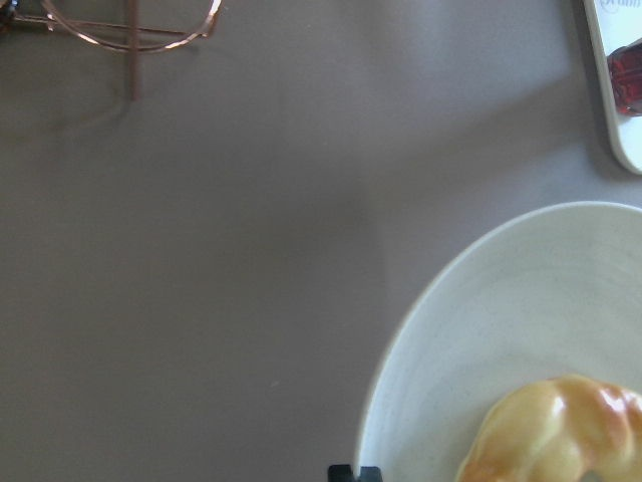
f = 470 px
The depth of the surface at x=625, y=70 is 0.430 m.
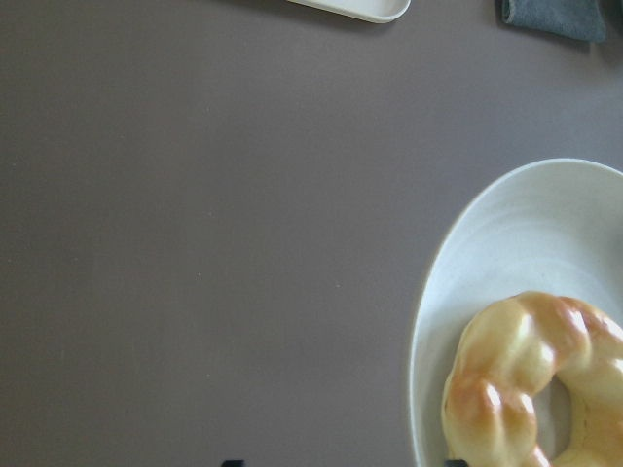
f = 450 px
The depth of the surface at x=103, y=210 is 0.297 m.
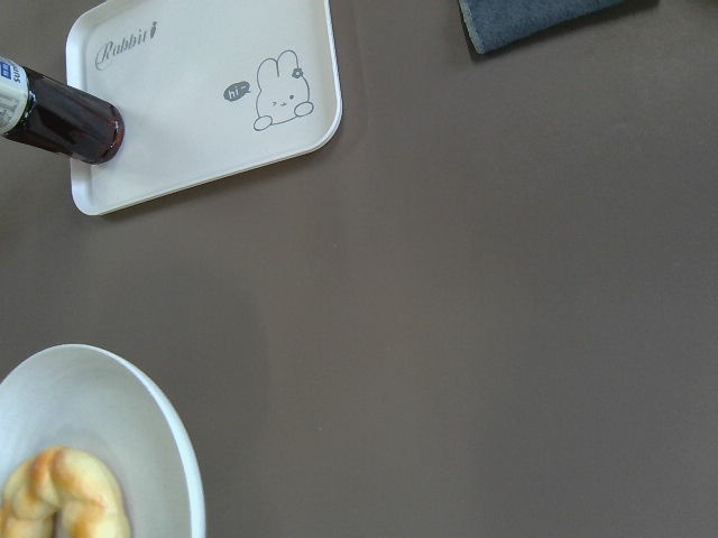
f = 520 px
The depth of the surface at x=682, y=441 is 0.308 m.
